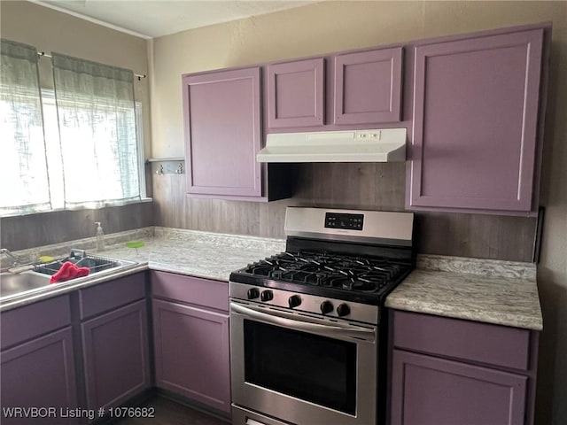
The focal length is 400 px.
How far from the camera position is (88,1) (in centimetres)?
245

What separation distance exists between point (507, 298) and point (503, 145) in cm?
66

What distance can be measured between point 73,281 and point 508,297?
2.09 metres

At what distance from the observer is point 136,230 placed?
3148mm

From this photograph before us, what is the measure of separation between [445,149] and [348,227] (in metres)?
0.72

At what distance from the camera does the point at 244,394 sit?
7.01ft

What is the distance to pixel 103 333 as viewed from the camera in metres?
2.21

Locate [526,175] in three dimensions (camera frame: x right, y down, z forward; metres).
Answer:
(1.04, -0.16, 1.71)

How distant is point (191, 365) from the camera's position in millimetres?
2355

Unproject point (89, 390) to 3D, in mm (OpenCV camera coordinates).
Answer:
(-1040, 955, 2131)

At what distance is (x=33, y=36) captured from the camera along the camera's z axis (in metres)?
2.40

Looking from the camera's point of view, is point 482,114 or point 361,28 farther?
point 361,28

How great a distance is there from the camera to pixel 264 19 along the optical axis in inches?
103

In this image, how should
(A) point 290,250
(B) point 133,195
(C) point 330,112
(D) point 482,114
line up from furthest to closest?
(B) point 133,195, (A) point 290,250, (C) point 330,112, (D) point 482,114

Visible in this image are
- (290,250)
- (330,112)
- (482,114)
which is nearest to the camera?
(482,114)

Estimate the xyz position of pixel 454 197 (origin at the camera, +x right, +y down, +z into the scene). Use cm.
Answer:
(80, -7, 186)

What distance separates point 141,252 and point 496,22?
2.48 m

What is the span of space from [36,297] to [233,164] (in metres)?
1.23

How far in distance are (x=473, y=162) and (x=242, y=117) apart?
50.4 inches

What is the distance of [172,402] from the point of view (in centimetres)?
251

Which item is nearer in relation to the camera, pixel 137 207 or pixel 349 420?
pixel 349 420

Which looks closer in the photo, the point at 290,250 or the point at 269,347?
the point at 269,347

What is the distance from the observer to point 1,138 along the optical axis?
223cm
